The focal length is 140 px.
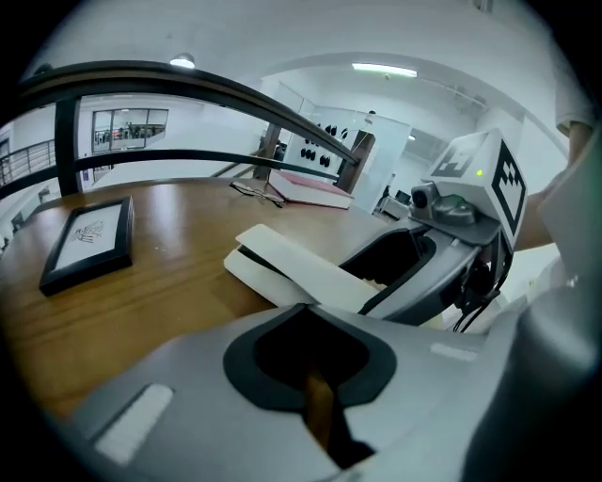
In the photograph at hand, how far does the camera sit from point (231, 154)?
0.42 meters

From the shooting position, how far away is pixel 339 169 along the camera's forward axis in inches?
41.40

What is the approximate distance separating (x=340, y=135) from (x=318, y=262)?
144.38 inches

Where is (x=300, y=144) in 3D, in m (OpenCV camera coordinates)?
(-0.066, -2.484, 3.412)

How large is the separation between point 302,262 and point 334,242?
0.475 ft

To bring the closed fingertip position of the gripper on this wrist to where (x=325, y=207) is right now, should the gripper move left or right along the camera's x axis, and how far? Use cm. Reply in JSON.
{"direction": "right", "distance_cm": 6.3}

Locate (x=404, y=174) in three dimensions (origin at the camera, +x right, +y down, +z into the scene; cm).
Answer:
(321.4, -196.3, 368.9)

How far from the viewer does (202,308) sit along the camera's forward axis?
90 mm

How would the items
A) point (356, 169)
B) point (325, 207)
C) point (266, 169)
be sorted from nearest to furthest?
1. point (325, 207)
2. point (356, 169)
3. point (266, 169)

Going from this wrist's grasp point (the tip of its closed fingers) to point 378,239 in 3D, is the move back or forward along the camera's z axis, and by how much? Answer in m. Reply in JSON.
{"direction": "forward", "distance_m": 0.035}

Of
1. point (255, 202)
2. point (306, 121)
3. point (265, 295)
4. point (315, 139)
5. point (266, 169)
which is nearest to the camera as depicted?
point (265, 295)

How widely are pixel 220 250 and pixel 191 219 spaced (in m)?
0.08

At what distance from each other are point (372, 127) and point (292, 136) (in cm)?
192.2

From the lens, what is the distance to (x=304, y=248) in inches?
8.27

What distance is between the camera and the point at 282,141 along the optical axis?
345.8cm

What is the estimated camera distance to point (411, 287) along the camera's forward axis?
0.07 metres

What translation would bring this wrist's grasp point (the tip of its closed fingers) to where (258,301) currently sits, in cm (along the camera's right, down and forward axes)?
(-4.7, 0.4, 0.5)

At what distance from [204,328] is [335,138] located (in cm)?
94.3

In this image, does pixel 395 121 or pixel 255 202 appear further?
pixel 395 121

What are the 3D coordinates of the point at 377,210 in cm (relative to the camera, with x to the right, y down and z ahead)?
(266.3, -94.2, 466.6)

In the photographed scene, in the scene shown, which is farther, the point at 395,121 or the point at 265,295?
the point at 395,121

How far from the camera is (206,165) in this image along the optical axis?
4.844 ft

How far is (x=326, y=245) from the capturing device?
0.24m

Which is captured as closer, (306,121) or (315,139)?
(306,121)

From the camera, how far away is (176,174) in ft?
4.10

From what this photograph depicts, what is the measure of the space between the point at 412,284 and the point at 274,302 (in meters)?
0.10

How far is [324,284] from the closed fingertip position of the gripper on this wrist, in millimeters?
17
